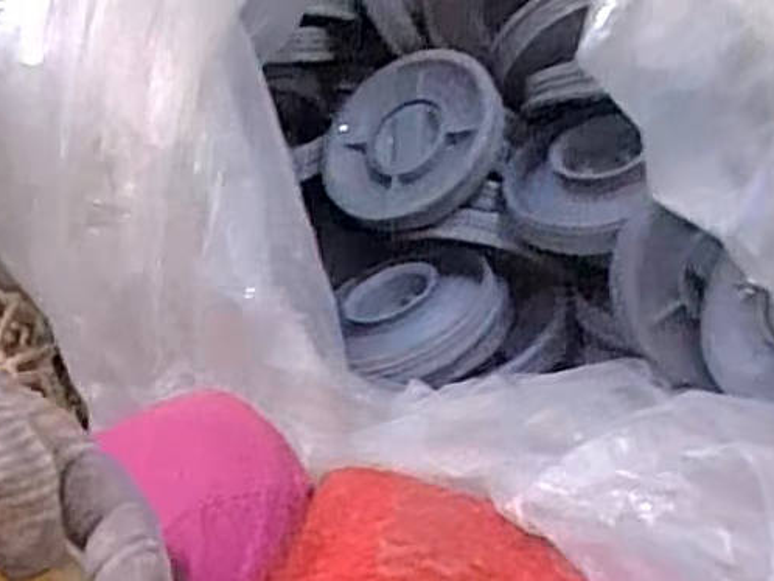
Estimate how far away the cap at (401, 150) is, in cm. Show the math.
Edge pixels: (324, 143), (504, 143)
Actual size ≈ 12.6 cm
Size in the image = 504 − 324 = 180 px
Focal length ≈ 990 px
Depth = focal length × actual size / size in the image = 990 × 12.6 / 180 = 69.3 cm
